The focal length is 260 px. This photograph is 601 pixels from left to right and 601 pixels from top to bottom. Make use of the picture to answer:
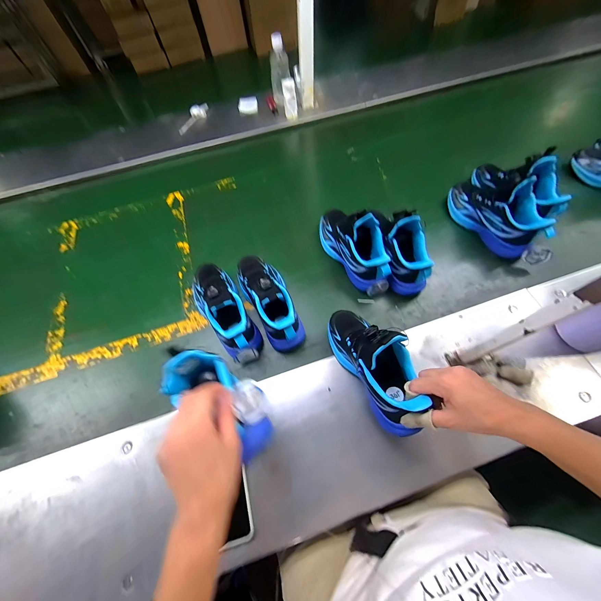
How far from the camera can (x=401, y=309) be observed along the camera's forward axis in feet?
1.845

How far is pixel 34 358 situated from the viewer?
1.837 feet

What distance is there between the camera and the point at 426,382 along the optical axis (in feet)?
1.097

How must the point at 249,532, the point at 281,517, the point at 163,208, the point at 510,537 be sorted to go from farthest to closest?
the point at 163,208 → the point at 281,517 → the point at 249,532 → the point at 510,537

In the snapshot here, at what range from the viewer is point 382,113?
2.609 ft

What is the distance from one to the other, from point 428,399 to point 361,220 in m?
0.330

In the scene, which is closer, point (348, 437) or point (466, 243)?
point (348, 437)

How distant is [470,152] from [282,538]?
1.007 meters

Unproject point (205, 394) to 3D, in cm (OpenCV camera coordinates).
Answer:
(-10.1, 9.9, 27.3)

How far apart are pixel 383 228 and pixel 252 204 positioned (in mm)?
369

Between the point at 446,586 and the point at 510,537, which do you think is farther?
the point at 510,537

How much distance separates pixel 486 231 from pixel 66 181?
122.0 cm

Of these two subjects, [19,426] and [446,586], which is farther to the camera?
[19,426]

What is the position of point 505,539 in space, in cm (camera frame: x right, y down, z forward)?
(18.9, 22.0, 23.8)

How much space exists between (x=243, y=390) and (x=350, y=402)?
0.219 m

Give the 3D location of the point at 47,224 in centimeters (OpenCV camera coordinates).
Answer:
(-72.1, -21.8, 73.6)

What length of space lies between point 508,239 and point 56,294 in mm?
1067

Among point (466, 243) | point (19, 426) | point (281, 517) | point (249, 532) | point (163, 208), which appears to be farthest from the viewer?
point (163, 208)

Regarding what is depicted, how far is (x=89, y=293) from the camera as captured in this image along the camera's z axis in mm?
646

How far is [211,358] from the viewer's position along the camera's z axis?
1.210ft

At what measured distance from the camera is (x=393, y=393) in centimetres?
41.7

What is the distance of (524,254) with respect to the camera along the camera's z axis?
571 millimetres

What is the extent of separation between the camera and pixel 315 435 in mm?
451
